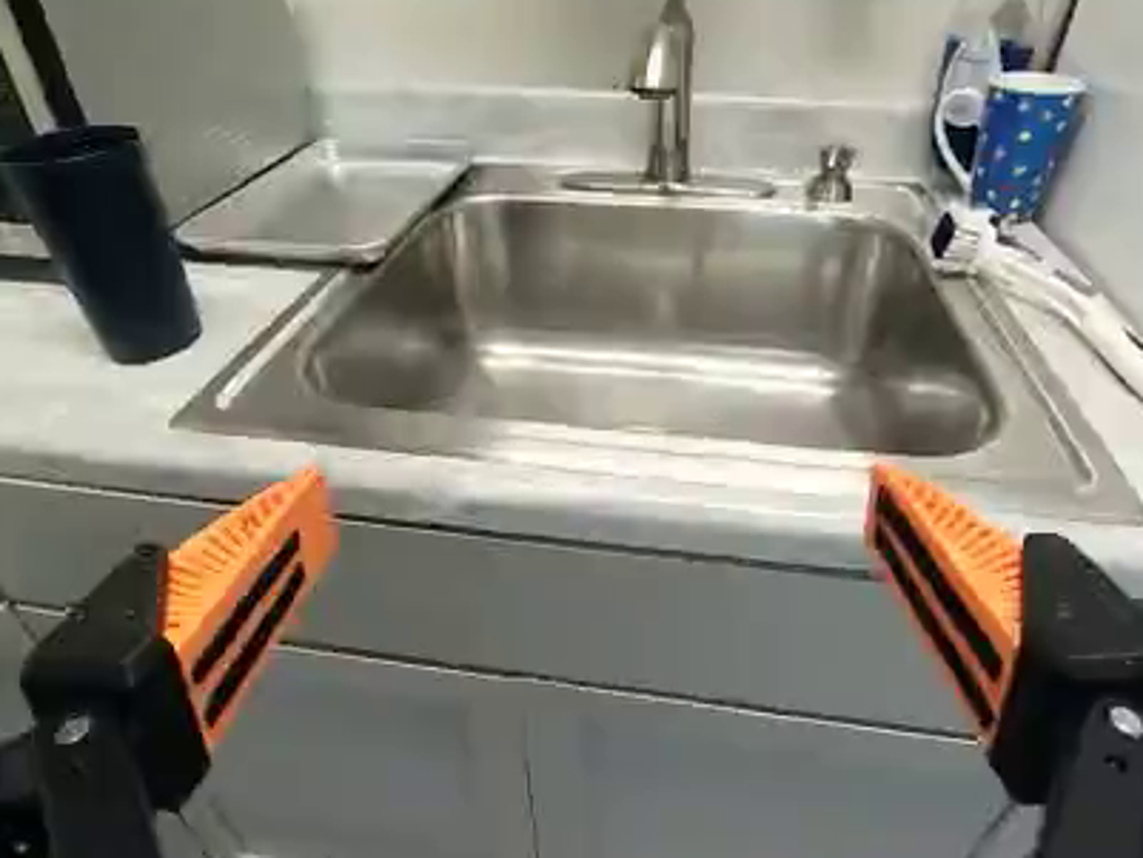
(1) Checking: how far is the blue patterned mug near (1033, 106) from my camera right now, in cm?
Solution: about 66.8 centimeters
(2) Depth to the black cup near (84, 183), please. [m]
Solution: about 0.454 meters
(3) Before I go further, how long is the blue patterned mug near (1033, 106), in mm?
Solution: about 144 millimeters
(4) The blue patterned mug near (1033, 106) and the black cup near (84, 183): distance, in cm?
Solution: about 81.6 centimeters
